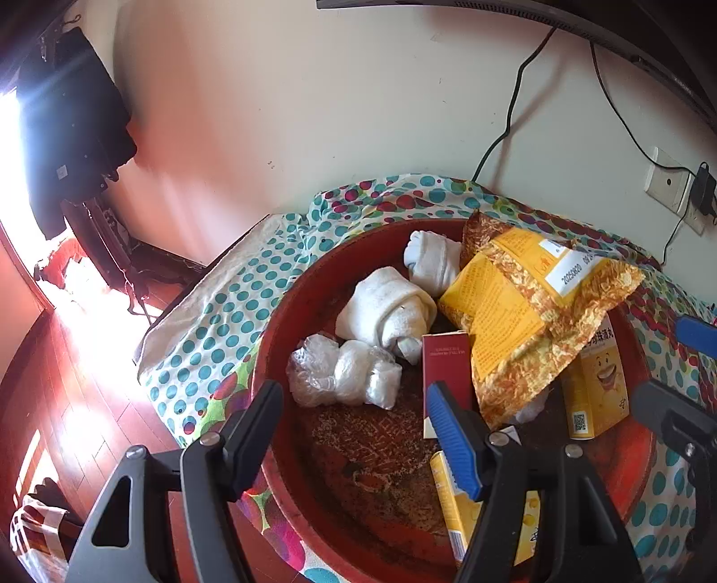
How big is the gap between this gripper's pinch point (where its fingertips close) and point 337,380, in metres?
0.036

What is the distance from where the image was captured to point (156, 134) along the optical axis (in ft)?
2.076

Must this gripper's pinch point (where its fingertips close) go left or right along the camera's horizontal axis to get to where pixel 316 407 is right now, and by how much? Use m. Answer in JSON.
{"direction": "left", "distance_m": 0.026}

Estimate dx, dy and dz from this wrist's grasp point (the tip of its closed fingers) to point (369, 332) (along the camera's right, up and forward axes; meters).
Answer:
(0.011, 0.020, 0.053)

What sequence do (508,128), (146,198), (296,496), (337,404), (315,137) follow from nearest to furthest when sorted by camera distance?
(296,496) → (337,404) → (508,128) → (315,137) → (146,198)

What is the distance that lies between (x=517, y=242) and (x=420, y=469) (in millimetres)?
154

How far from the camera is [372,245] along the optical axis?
25.6 centimetres

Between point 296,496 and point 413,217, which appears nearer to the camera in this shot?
point 296,496

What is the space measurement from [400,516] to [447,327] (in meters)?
0.150

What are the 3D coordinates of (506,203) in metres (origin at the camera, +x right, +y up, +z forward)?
(0.238, 0.166, 0.357)

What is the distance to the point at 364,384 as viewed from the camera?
163 mm

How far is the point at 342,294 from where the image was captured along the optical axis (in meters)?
0.252

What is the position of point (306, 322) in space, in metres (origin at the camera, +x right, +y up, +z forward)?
(-0.038, -0.010, 0.217)

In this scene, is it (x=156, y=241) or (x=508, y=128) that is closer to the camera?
(x=508, y=128)

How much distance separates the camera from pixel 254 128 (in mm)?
498

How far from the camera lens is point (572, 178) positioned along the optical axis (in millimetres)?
288

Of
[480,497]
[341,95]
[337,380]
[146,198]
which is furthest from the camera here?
[146,198]

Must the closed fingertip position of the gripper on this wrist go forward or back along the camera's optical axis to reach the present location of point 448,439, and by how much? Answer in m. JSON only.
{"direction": "back", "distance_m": 0.041}

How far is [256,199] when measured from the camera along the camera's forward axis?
66.7 centimetres

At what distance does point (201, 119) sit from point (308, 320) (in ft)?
2.343

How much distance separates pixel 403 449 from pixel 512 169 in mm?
420

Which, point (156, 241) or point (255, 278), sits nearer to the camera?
point (255, 278)

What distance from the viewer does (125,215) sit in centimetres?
132.6

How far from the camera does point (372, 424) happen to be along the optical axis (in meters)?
0.175

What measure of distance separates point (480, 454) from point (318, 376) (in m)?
0.116

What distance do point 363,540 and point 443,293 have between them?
0.193 meters

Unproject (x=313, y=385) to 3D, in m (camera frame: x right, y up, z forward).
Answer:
(-0.025, -0.047, 0.164)
